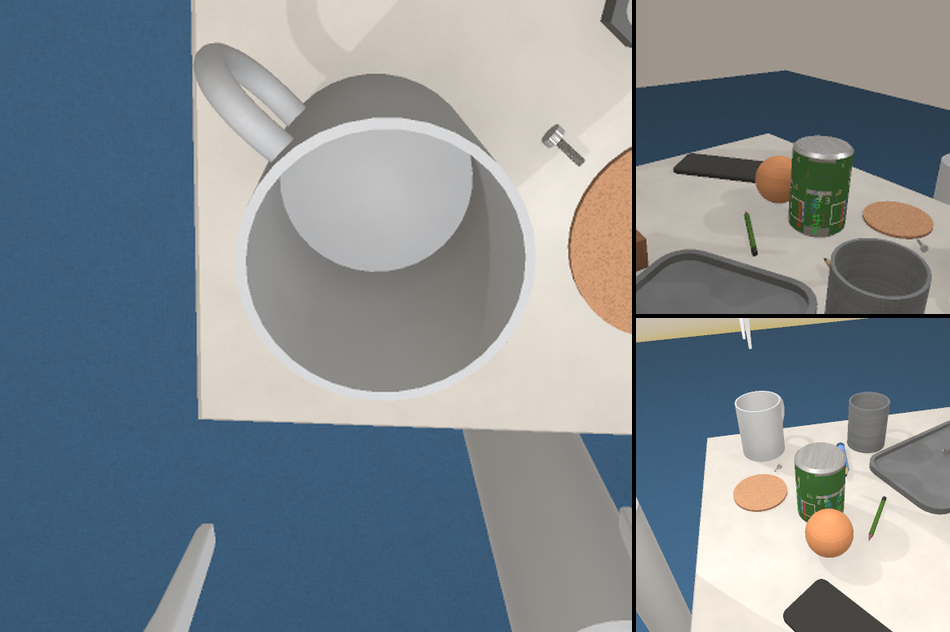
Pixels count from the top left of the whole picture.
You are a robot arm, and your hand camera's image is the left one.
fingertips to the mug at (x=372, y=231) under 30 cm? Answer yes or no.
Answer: yes
